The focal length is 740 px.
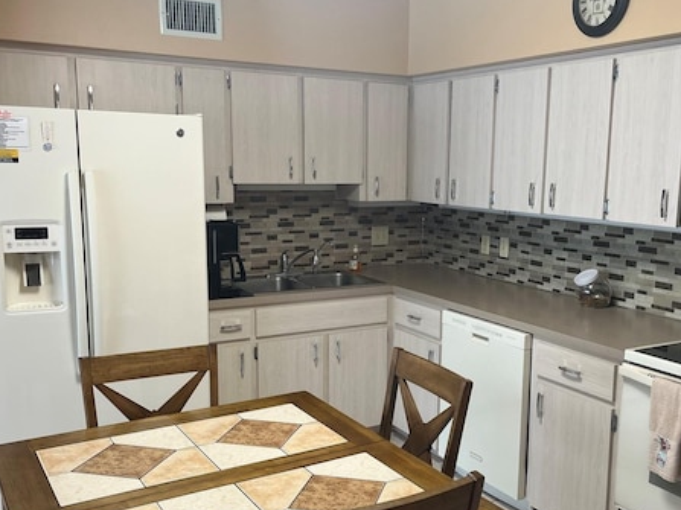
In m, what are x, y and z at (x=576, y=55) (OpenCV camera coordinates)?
(1.02, -0.86, 3.17)

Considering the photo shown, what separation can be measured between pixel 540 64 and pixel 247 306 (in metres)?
1.78

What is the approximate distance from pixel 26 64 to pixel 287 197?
58.2 inches

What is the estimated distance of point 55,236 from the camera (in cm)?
292

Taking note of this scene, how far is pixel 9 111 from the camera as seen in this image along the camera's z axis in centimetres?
281

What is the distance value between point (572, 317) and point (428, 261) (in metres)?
1.65

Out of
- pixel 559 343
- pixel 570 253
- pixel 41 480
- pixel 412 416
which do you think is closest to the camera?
pixel 41 480

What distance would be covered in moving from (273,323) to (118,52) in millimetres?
1461

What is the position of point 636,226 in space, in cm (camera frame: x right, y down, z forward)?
(119, -12, 290)

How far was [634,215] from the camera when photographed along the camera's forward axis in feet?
9.44

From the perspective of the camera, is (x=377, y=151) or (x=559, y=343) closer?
(x=559, y=343)

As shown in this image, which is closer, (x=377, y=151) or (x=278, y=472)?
(x=278, y=472)

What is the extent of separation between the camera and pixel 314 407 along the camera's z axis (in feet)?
7.56

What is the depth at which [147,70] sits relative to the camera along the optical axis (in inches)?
142

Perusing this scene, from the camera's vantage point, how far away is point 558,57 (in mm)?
3260

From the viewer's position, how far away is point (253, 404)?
2.34 m

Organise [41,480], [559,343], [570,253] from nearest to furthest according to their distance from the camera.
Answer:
[41,480], [559,343], [570,253]

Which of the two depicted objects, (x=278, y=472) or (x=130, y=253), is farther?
(x=130, y=253)

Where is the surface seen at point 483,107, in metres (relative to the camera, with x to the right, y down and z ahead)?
(0.72, -0.74, 3.69)

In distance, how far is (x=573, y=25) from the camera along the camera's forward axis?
3.10 meters

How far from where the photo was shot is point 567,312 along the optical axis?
10.4 ft

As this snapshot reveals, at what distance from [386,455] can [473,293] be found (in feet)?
6.09

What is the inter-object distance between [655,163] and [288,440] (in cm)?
178
